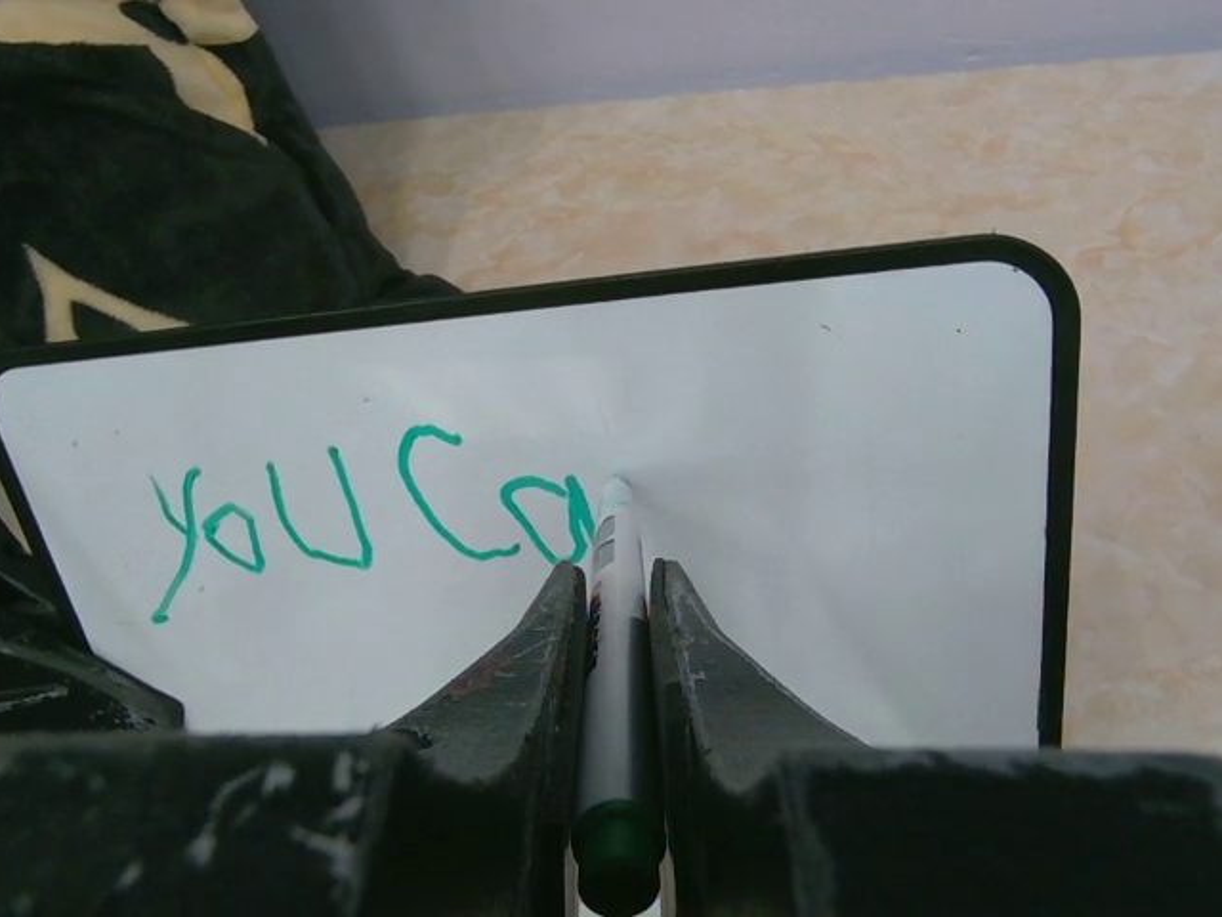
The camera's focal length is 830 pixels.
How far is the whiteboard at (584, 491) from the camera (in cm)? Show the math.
Actual span ≈ 29.9 cm
Edges: (14, 491), (1068, 491)
Span in pixels = 1068 − 14 = 1054 px
Distance from the camera = focal length × actual span / span in pixels = 830 × 29.9 / 1054 = 23.5 cm
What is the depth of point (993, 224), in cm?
45.3
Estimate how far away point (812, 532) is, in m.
0.21
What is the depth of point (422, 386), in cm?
21.4
